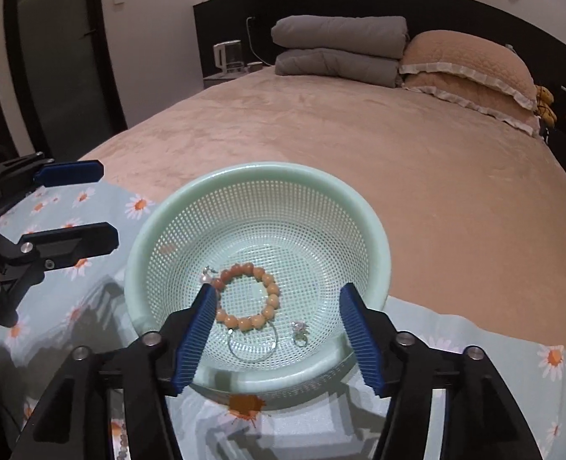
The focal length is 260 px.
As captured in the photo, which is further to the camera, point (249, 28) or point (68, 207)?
point (249, 28)

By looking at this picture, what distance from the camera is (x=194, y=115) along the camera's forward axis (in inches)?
26.81

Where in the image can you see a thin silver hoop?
[251,343]

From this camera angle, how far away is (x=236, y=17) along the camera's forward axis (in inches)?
54.01

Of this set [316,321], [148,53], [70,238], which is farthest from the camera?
[148,53]

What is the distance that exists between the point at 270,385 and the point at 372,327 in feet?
0.248

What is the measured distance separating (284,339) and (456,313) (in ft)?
0.574

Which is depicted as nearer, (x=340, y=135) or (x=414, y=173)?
(x=414, y=173)

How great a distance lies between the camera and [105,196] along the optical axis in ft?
1.283

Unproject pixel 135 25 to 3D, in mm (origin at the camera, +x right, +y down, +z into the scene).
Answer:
(-1017, -1428, 1142)

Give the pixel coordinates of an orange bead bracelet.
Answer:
(249,298)

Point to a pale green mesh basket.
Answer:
[376,239]

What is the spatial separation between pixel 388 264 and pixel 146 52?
204.6 centimetres

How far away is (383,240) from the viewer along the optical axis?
0.183 m

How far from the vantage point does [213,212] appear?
0.866 ft

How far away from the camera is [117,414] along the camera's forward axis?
14.9cm

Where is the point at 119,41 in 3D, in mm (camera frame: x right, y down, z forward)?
(-1091, -1271, 1117)

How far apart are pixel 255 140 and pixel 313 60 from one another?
2.593ft

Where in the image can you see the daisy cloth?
(523,378)

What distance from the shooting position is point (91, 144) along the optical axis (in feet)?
4.306

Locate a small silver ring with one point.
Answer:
(300, 332)

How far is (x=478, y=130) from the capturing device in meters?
0.579
